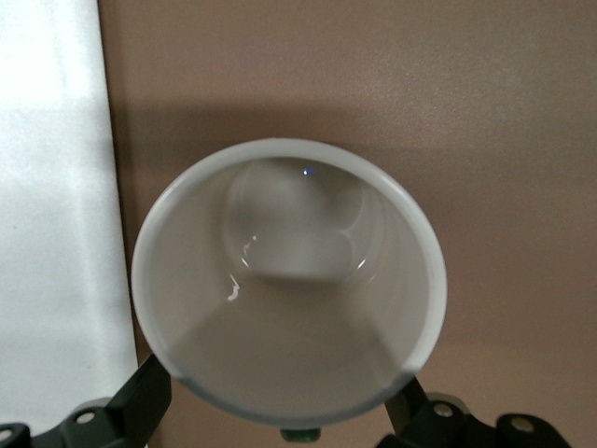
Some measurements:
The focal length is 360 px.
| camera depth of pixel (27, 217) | 8 inches |
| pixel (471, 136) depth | 7 inches |
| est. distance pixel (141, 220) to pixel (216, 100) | 3 inches |
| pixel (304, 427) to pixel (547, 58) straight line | 7 inches |
